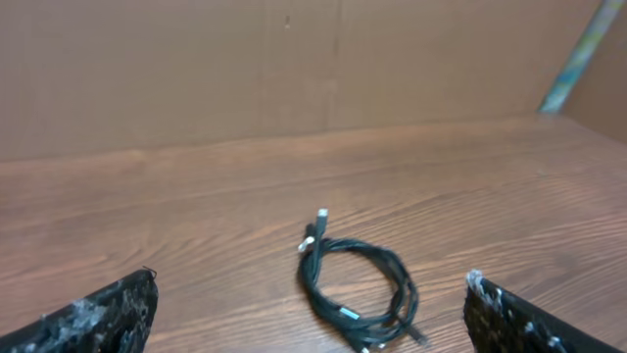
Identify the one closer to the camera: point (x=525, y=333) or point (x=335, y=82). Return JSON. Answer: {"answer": "point (x=525, y=333)"}
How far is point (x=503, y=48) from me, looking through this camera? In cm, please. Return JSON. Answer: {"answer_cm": 75.5}
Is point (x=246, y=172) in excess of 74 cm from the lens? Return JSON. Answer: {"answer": false}
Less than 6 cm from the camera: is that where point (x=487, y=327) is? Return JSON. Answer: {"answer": false}
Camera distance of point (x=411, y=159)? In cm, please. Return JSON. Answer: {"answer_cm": 65.3}
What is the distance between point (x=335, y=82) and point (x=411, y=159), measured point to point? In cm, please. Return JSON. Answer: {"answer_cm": 22.3}
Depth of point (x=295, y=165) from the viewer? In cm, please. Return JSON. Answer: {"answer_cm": 59.8}
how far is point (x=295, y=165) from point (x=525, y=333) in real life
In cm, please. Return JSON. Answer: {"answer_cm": 53.8}
